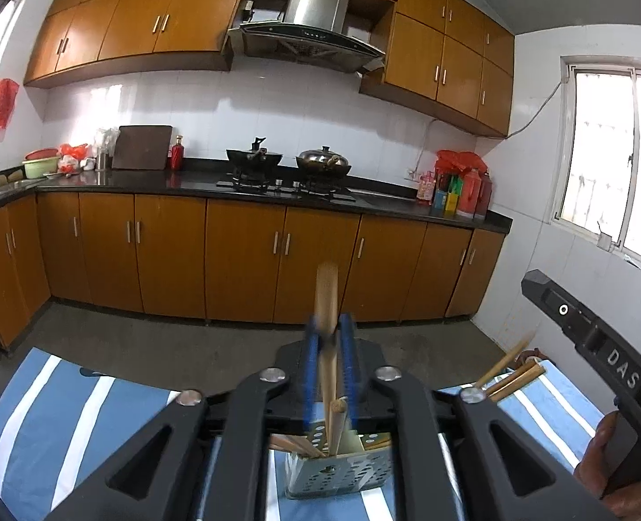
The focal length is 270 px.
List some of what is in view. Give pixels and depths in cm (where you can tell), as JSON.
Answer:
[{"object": "caddy", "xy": [331, 474], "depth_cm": 20.8}, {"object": "chopstick", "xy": [327, 319]}]

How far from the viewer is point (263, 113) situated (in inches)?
60.88

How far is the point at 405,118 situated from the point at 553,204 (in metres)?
1.229

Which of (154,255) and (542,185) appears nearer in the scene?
(154,255)

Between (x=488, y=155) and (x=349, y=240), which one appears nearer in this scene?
(x=349, y=240)

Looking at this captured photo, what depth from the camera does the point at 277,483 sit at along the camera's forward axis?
250 mm

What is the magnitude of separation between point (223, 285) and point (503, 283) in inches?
73.01

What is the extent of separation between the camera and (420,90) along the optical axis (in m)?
1.340

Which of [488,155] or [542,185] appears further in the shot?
[488,155]

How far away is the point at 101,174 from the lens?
1.197 m

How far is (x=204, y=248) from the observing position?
4.076 feet

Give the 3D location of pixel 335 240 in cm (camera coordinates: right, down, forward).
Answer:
(7.7, -10.1, 138.3)

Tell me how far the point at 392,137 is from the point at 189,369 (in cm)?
193.2

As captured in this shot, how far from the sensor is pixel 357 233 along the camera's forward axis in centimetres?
139.4

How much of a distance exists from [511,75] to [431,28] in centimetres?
81.5

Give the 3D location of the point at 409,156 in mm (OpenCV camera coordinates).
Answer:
(665, -781, 1867)

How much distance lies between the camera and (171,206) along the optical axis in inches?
44.23

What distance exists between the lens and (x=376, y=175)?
6.156ft
